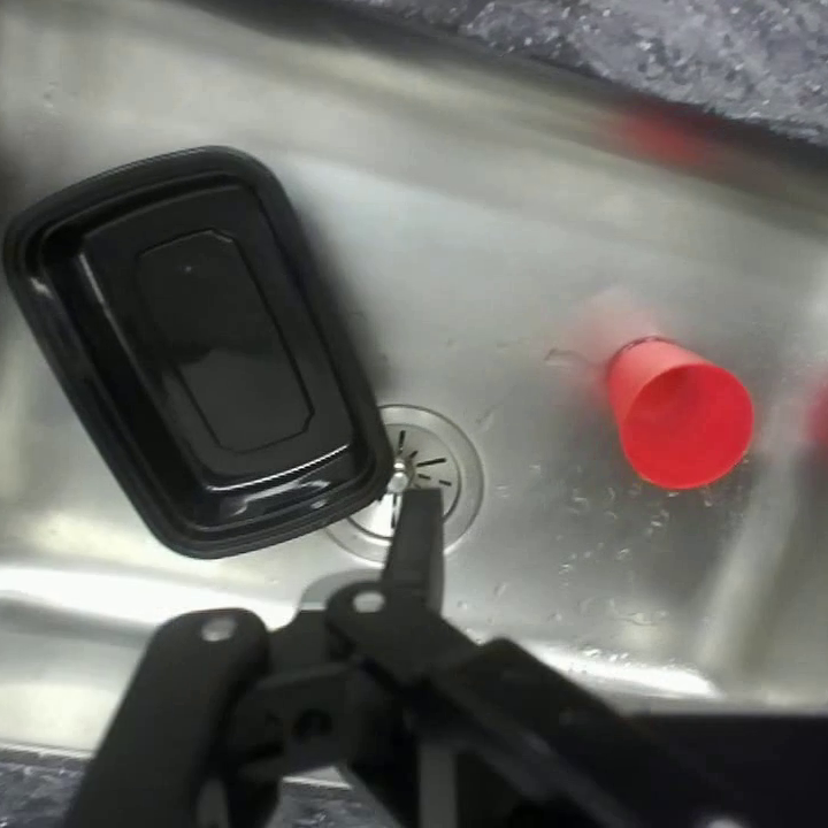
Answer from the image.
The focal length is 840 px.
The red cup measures 0.075 meters across.
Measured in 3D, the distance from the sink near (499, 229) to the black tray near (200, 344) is 0.191 meters.
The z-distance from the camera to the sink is 0.503 meters.
